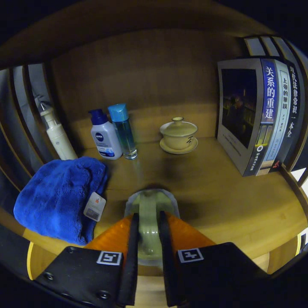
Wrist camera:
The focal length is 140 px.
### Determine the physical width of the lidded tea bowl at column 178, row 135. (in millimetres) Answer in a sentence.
I'd put it at 70 millimetres.

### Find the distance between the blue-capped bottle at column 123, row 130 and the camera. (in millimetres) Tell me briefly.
Close to 277 millimetres.

